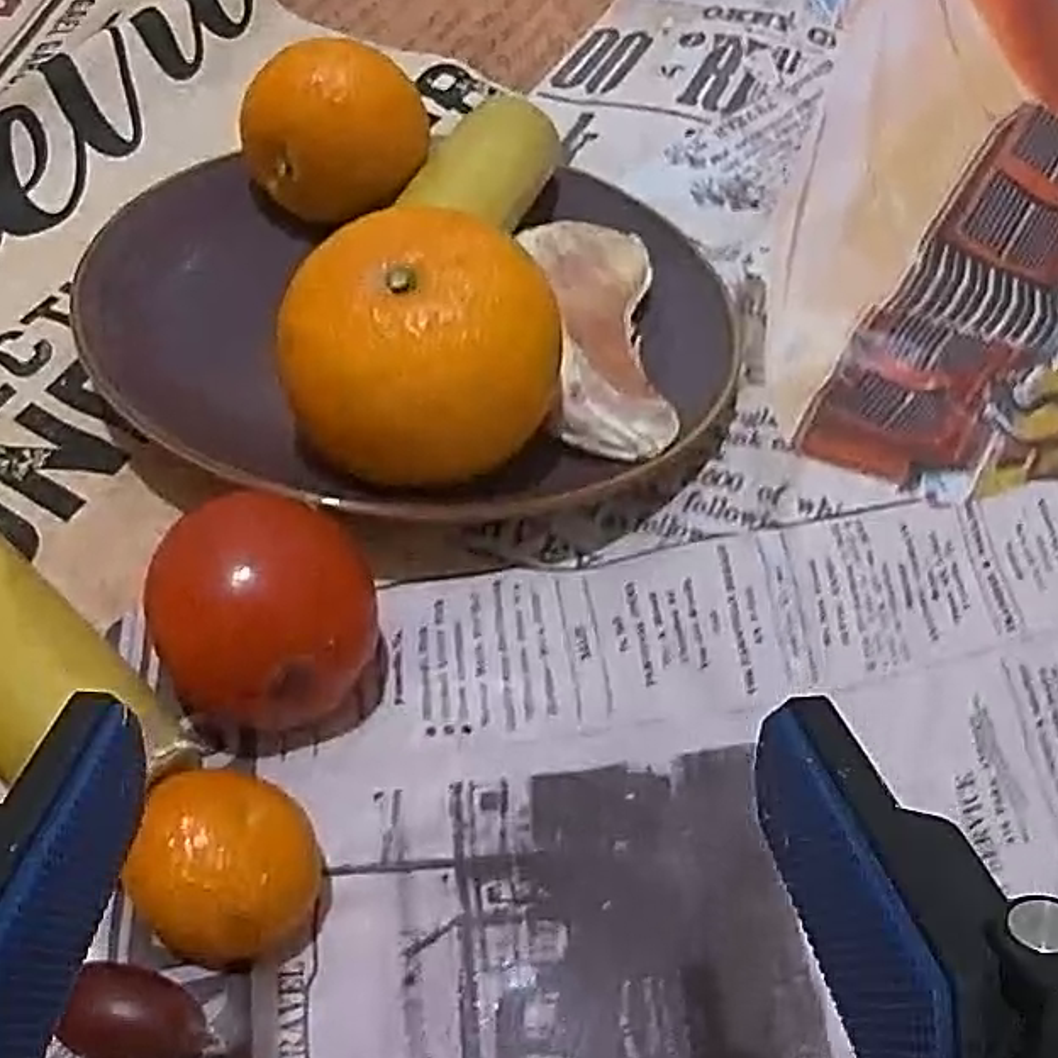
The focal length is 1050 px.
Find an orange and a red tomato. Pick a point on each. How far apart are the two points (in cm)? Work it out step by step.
Orange: at (328, 116), depth ≈ 31.1 cm
Red tomato: at (263, 614), depth ≈ 19.9 cm
Offset across the image ≈ 13.5 cm
Depth offset = 31.1 − 19.9 = 11.2 cm
Total distance = √(offset across the image² + depth offset²) = √(13.5² + 11.2²) = 17.5 cm
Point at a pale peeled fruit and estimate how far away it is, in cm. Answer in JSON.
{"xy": [602, 268], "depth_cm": 31.4}
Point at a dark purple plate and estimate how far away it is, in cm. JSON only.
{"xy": [178, 283], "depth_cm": 31.1}
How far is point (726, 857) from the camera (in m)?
0.20
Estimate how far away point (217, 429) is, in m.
0.26
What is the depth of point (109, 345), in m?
0.27
